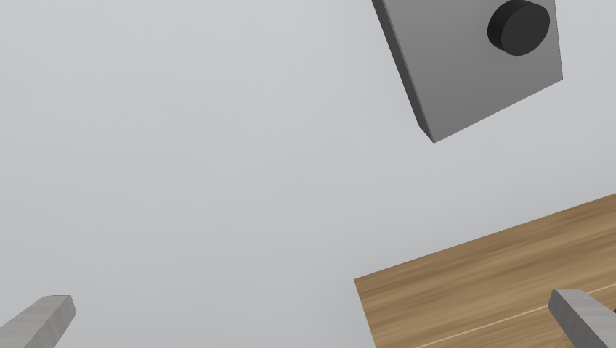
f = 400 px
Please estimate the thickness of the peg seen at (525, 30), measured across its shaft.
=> 16 millimeters
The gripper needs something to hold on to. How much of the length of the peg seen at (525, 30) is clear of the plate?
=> 9 millimeters
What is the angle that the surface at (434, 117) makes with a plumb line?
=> 90 deg
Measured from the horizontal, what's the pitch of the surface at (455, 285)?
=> 90 deg
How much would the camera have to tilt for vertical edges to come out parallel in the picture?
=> 55 deg
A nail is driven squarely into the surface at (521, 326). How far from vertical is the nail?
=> 0 deg
